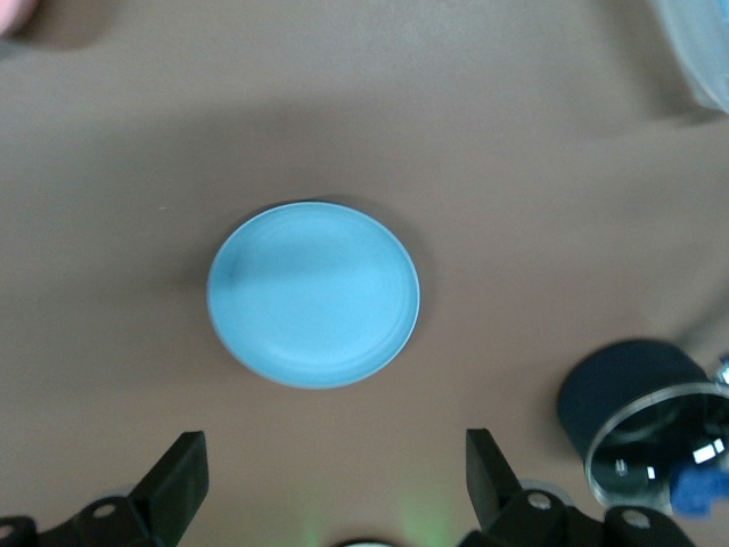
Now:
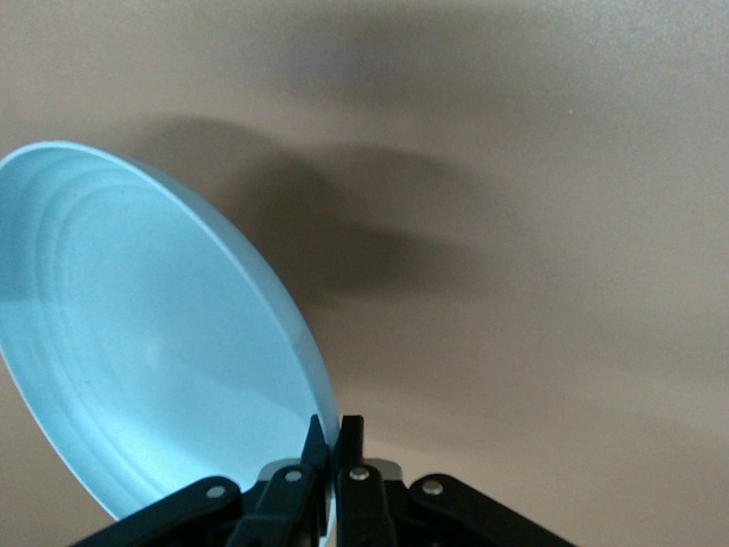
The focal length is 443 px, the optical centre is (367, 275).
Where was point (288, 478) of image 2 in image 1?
on the gripper
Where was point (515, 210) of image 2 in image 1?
[411, 158]
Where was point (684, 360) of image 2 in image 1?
[525, 211]
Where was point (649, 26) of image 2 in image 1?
[437, 53]
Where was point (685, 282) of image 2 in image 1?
[506, 167]
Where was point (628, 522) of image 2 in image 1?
[545, 329]
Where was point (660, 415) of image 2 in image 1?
[529, 249]
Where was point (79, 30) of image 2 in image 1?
[134, 134]
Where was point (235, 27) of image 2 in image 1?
[233, 107]
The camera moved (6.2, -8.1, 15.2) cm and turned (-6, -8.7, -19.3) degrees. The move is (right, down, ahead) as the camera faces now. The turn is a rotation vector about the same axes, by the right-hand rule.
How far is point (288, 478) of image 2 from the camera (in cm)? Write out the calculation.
Match in image 1: it moves with the camera, so can't triangulate
Estimated depth: about 11.5 cm
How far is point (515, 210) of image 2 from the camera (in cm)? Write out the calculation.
Match in image 1: (411, 158)
Lens distortion: small
With the camera's turn undone = (411, 158) rotated by (6, 8.7, 19.3) degrees = (529, 137)
Shift in y = 137 - 210 = -73 px
Pixels from centre = 137 - 275 = -138 px
Depth = (focal length * move down - pixels from centre * move ahead) / shift = (443 * (-8.1) - (-138) * 15.2) / (-73) = (-3588.3 - (-2097.6)) / (-73) = -1490.7 / (-73) = 20.4 cm
